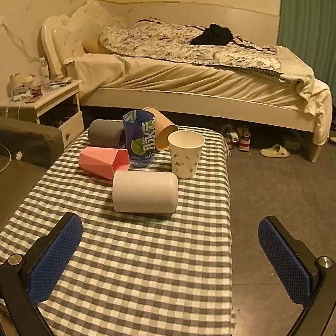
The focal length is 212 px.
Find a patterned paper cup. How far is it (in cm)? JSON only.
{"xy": [185, 154], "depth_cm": 39.6}
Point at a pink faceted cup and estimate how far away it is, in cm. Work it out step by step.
Position in the image: (104, 162)
Opposite edges: (103, 178), (105, 147)
Size in the image = sqrt((105 - 103)^2 + (178 - 147)^2) = 31 px
Actual size: about 6.1 cm
Distance = focal length * actual size / size in the image = 212 * 6.1 / 31 = 41.7 cm
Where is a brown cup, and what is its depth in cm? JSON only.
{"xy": [163, 128], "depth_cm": 47.4}
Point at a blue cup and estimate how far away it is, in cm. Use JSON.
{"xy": [141, 143], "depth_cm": 42.6}
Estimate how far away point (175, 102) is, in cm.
133.8
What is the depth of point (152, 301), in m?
0.226
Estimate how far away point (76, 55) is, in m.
1.473
